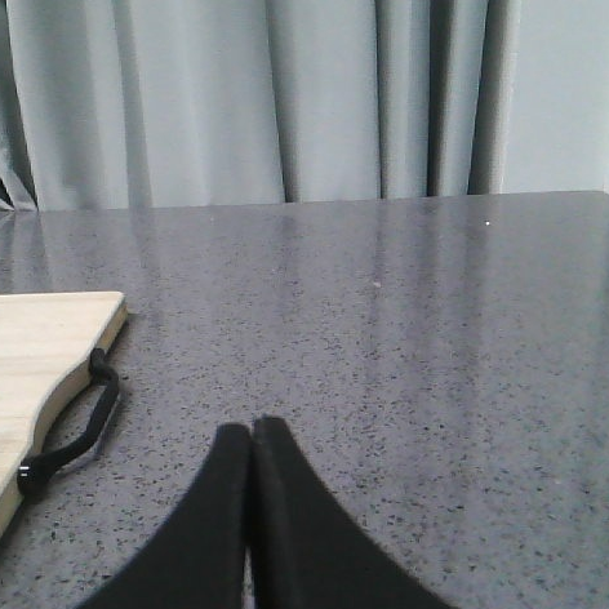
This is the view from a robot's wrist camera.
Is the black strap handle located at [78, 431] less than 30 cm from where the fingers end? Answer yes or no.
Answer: yes
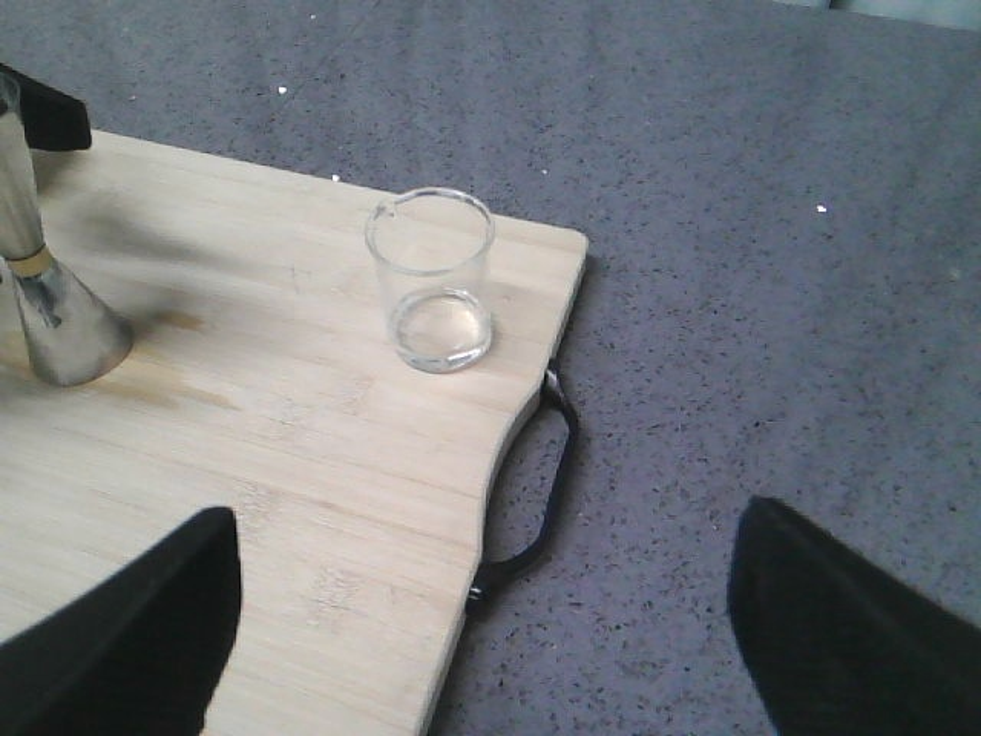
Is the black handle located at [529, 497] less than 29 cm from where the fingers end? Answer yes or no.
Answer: yes
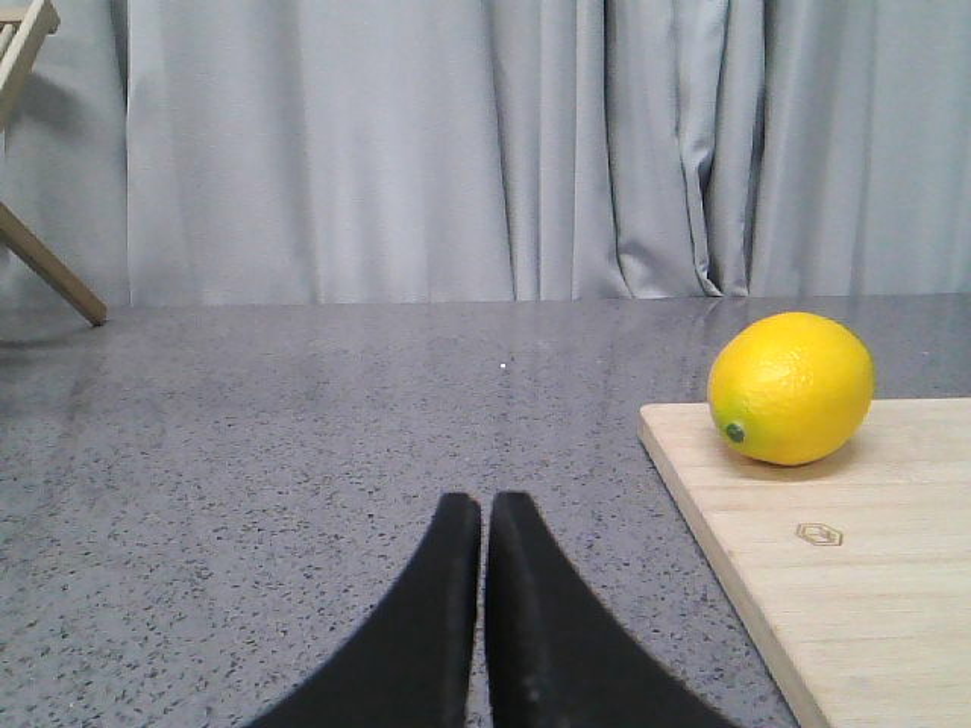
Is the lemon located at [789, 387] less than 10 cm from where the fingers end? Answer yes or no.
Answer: no
